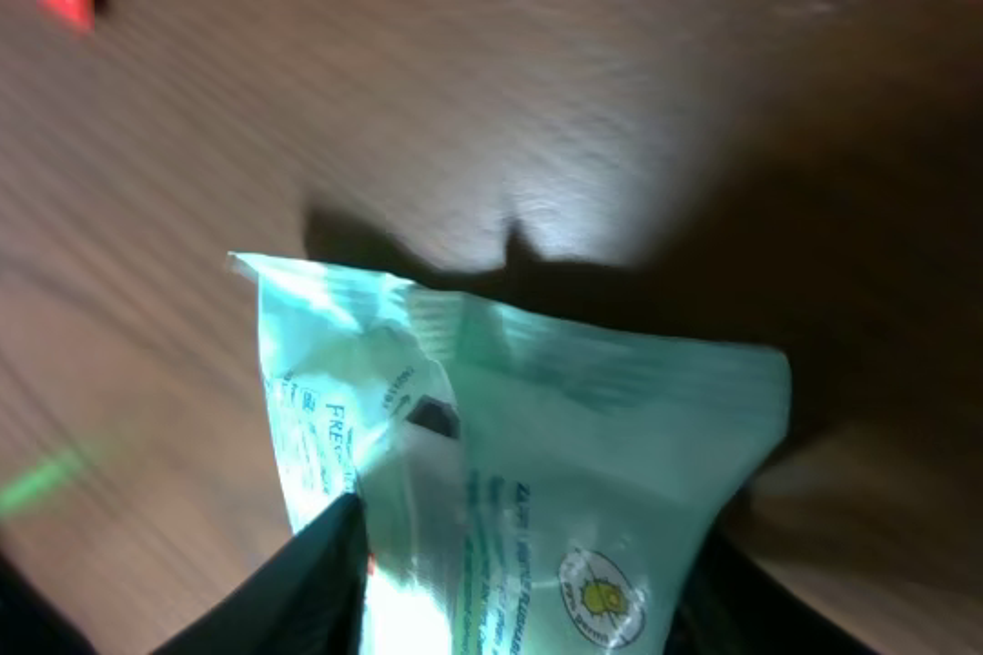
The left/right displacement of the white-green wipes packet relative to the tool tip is 0.007 m right.
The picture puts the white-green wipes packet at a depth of 0.079 m.
